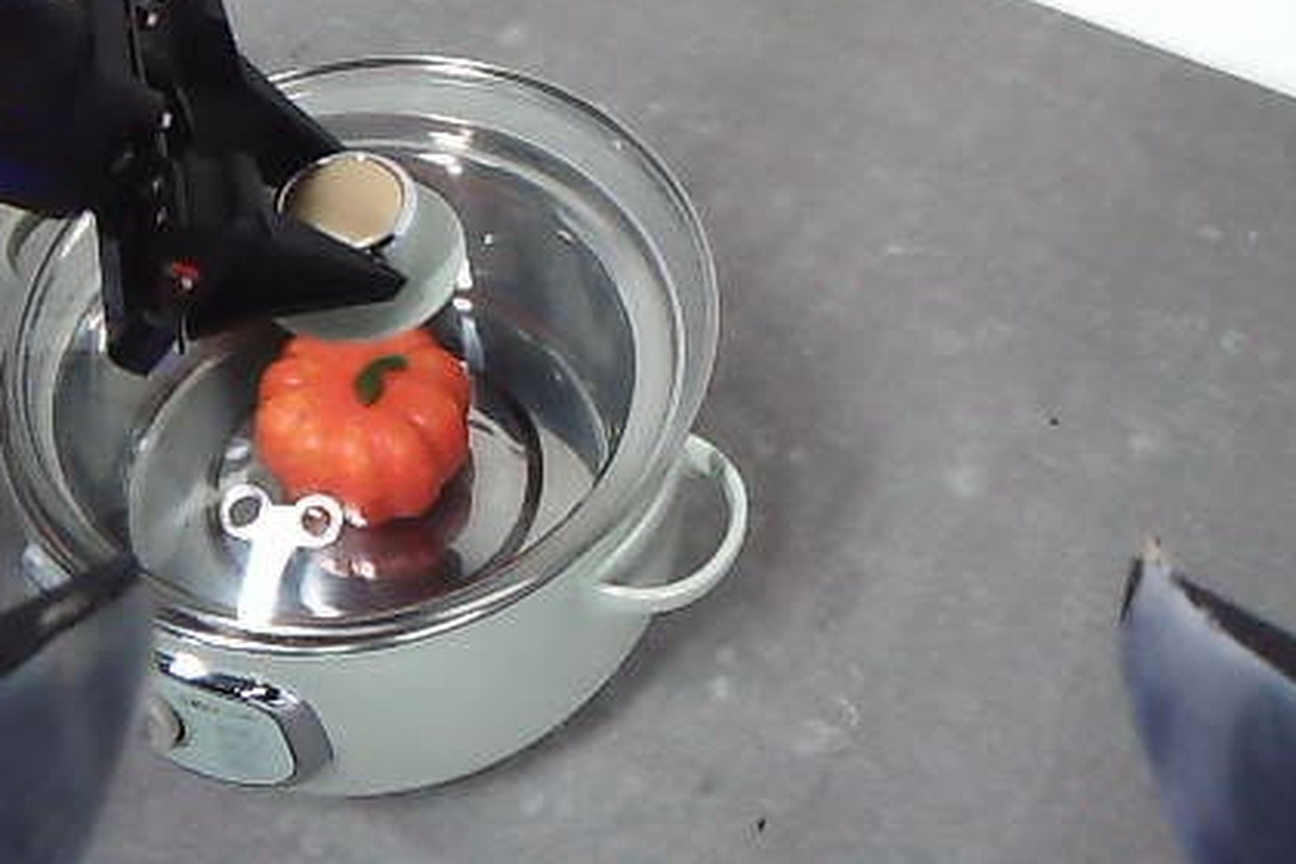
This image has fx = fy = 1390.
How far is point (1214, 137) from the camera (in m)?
0.765
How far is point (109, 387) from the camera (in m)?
0.532
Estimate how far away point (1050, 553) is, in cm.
60.0
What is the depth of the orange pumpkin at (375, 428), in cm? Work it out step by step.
Actual size ≈ 7.9 cm
Edges: (254, 428), (467, 428)
Size in pixels = 467 - 254 = 213 px
Distance = focal length · actual size / size in pixels = 1390 · 7.9 / 213 = 51.6 cm
